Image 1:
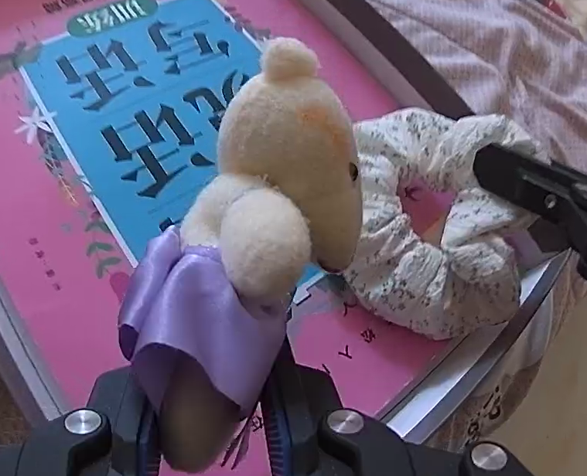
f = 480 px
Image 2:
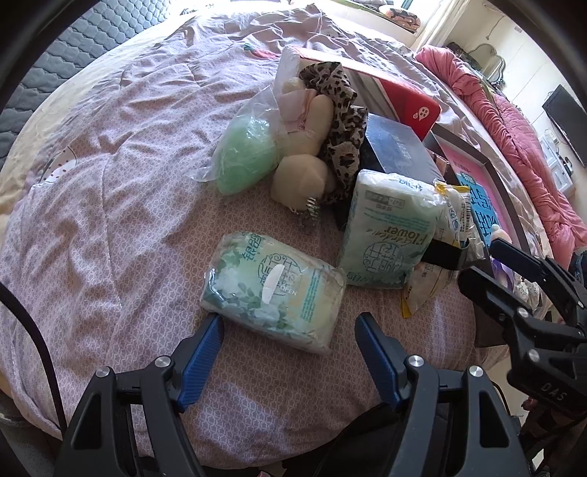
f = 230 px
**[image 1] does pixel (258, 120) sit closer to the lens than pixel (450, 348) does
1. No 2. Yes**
2.

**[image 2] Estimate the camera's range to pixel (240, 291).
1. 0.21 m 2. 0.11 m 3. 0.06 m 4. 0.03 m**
2.

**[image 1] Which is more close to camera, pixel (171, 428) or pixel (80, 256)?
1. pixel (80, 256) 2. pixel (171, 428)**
2.

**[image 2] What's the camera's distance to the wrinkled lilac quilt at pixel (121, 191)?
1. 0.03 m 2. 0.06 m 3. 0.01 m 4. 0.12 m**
4.

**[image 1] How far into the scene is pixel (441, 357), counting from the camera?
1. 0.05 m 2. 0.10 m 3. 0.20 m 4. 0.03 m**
3.

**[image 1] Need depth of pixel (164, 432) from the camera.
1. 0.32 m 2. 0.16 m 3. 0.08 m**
3.

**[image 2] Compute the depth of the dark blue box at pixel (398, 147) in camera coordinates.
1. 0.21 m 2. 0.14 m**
2.

